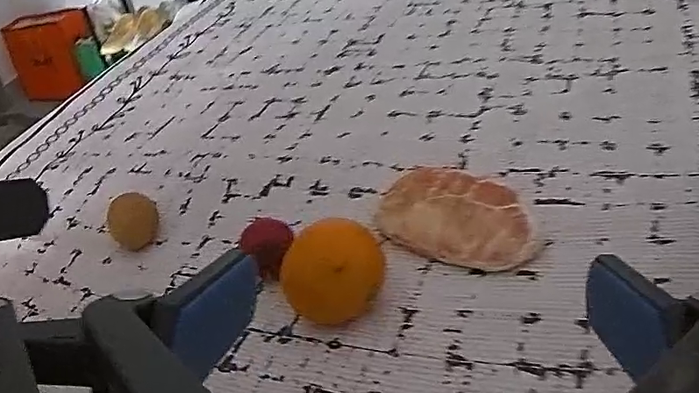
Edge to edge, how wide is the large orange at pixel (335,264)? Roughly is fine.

Approx. 3 centimeters

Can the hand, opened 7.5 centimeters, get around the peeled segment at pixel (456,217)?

Yes

